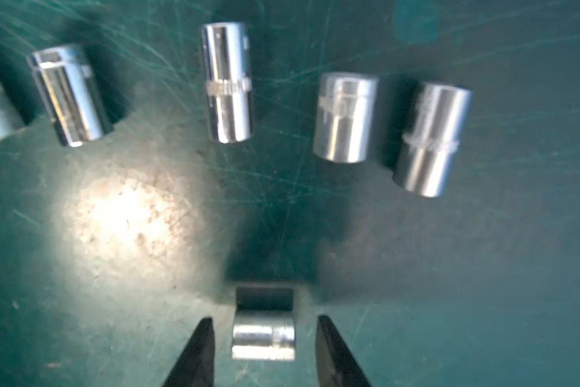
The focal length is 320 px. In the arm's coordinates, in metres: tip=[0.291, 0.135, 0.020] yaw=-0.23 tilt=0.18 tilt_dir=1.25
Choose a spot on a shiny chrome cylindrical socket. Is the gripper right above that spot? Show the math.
Shiny chrome cylindrical socket: at (347, 90)
Going straight down, the gripper lands at: (258, 347)
Offset right in the image ≈ 0.019 m
Offset up in the image ≈ 0.070 m
Image right, in the arm's axes = (cos(yaw), sin(yaw)) = (cos(-0.23), sin(-0.23)) = (0.974, -0.228)
Image up, in the arm's axes = (-sin(yaw), cos(yaw)) = (0.228, 0.974)
Move = offset right · image right + offset up · image up = 0.019 · (0.974, -0.228) + 0.070 · (0.228, 0.974) = (0.034, 0.064) m
Goal = tip + move = (0.291, 0.135) + (0.034, 0.064) = (0.325, 0.199) m
Distance to move = √(0.034² + 0.064²) = 0.072 m
Lined up (within 0.02 m)? 0.072 ≥ 0.02, so no
